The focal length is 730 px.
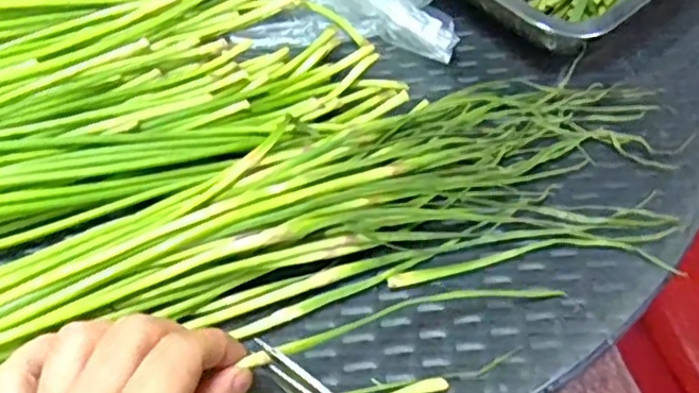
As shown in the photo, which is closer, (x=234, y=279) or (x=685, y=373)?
(x=234, y=279)

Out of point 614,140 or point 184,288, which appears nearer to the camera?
point 184,288

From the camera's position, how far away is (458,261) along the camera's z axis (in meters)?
0.407

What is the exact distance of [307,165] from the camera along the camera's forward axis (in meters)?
0.402

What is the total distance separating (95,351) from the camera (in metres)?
0.301

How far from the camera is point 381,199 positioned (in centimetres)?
39.1

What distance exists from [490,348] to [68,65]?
0.303m

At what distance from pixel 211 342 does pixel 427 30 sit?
0.263 metres

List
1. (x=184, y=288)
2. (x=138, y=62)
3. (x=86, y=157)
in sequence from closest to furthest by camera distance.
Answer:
(x=184, y=288) → (x=86, y=157) → (x=138, y=62)

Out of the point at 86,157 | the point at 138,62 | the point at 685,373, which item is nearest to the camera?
the point at 86,157

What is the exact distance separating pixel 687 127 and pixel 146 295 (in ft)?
1.130

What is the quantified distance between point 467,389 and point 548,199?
0.415ft

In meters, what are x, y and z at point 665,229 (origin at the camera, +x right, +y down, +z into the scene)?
(0.181, 0.019, 0.411)

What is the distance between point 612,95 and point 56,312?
0.355 m

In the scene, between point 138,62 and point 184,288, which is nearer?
point 184,288

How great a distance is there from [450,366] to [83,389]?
7.04 inches

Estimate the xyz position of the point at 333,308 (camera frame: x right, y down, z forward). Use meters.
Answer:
(-0.009, 0.060, 0.392)

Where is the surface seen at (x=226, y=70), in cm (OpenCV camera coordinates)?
(-7.9, -8.2, 47.3)

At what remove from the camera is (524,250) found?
0.410 meters

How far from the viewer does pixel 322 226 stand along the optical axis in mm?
384

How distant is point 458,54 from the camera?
1.684ft

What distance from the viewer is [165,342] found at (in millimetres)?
299

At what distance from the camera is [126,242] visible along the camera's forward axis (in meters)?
0.362
